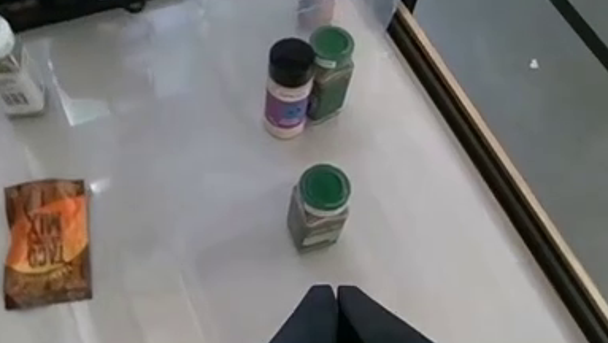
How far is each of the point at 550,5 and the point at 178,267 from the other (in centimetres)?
196.5

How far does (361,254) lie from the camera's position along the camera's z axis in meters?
0.531

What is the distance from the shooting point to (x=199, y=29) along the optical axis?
659 mm

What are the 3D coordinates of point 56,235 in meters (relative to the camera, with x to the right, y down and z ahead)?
(-0.242, 0.063, 0.495)

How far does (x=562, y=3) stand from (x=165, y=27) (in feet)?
6.028

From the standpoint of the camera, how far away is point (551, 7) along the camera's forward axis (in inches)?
78.92

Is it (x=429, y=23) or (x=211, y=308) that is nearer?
(x=211, y=308)

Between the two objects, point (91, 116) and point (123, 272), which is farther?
point (91, 116)

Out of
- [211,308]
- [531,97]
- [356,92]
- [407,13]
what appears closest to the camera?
[211,308]

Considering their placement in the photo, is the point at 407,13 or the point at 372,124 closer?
the point at 372,124

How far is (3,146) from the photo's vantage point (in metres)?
0.546

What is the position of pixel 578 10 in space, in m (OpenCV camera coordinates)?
(1.029, -0.600, 2.012)

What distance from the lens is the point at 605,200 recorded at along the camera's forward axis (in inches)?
63.00

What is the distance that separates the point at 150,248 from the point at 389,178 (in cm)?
26.8

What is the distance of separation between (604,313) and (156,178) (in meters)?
0.481

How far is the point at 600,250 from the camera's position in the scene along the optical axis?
4.959ft

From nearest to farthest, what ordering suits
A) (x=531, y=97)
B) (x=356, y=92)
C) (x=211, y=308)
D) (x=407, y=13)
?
(x=211, y=308) → (x=356, y=92) → (x=407, y=13) → (x=531, y=97)

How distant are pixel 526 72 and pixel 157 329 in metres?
1.705

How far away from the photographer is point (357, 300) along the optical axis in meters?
0.097

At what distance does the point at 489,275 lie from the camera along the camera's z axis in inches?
21.12

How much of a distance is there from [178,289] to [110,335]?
0.074 m

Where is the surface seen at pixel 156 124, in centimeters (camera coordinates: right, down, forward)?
(-16.5, -5.1, 58.2)

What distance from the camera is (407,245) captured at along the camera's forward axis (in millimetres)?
542
